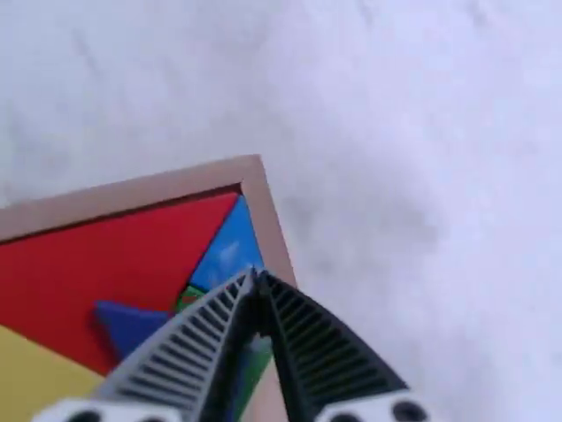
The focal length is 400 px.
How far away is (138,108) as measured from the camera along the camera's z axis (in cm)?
13.6

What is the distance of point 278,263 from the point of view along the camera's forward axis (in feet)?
0.43

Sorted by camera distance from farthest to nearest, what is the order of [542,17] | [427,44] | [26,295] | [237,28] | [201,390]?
[542,17]
[427,44]
[237,28]
[26,295]
[201,390]

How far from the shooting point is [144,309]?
0.12 metres

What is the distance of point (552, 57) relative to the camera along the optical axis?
0.19m

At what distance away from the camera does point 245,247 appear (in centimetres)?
12.8

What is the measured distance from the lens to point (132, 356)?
0.09 metres

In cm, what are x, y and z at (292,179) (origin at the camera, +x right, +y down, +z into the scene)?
(0.4, -1.2, 14.7)

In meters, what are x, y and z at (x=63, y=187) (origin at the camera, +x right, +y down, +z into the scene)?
(-0.068, -0.007, 0.126)

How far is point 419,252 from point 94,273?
0.377 ft

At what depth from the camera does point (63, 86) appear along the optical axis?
0.13m

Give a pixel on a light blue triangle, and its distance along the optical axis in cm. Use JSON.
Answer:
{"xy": [230, 251], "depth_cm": 12.7}

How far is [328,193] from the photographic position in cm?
15.0

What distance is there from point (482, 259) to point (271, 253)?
0.296 feet

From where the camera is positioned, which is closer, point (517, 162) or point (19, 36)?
point (19, 36)

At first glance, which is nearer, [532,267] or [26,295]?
[26,295]

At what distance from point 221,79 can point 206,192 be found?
4.6 cm

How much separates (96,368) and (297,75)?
12.0 cm
